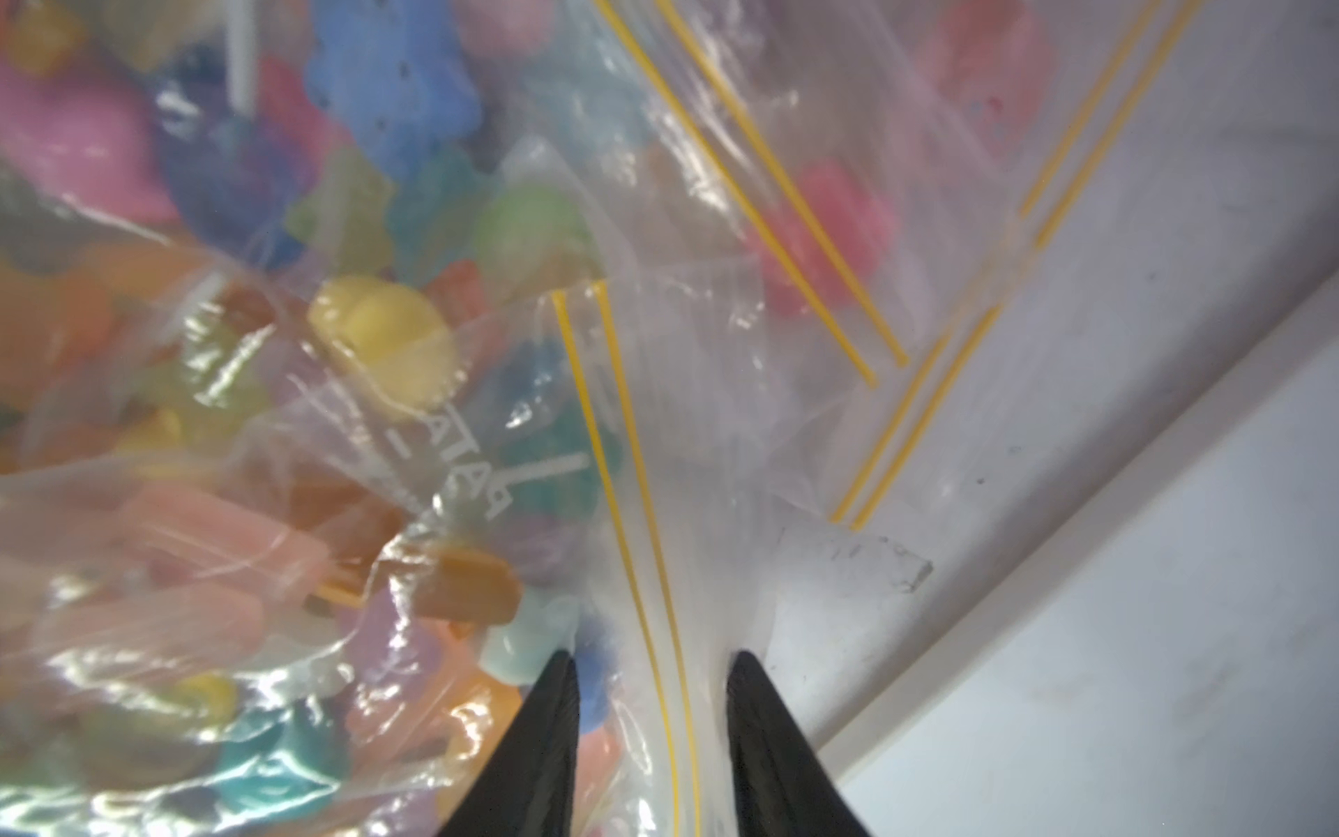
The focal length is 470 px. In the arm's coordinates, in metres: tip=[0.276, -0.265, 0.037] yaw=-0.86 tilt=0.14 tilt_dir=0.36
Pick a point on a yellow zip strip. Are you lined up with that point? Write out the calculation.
Yellow zip strip: at (1164, 54)
Spot straight below the gripper: (660, 672)
Offset right in the image ≈ 0.079 m
Offset up in the image ≈ 0.104 m
Image right, in the arm's axes = (cos(yaw), sin(yaw)) = (cos(-0.86), sin(-0.86)) = (0.652, -0.758)
Image up, in the arm's axes = (-sin(yaw), cos(yaw)) = (0.758, 0.652)
Move = offset right × image right + offset up × image up = 0.079 × (0.652, -0.758) + 0.104 × (0.758, 0.652) = (0.130, 0.008) m
Target = tip + move = (0.276, -0.265) + (0.130, 0.008) = (0.406, -0.257) m
Distance to move = √(0.130² + 0.008²) = 0.130 m
Lined up (within 0.02 m)? 0.130 ≥ 0.02, so no
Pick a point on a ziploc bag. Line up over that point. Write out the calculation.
Ziploc bag: at (300, 585)
Spot straight below the gripper: (660, 672)
Offset right in the image ≈ -0.062 m
Offset up in the image ≈ 0.027 m
Image right, in the arm's axes = (cos(yaw), sin(yaw)) = (cos(-0.86), sin(-0.86)) = (0.652, -0.758)
Image up, in the arm's axes = (-sin(yaw), cos(yaw)) = (0.758, 0.652)
Move = offset right × image right + offset up × image up = -0.062 × (0.652, -0.758) + 0.027 × (0.758, 0.652) = (-0.020, 0.065) m
Target = tip + move = (0.276, -0.265) + (-0.020, 0.065) = (0.256, -0.200) m
Distance to move = √((-0.020)² + 0.065²) = 0.068 m
Lined up to begin with (within 0.02 m)? 0.068 ≥ 0.02, so no
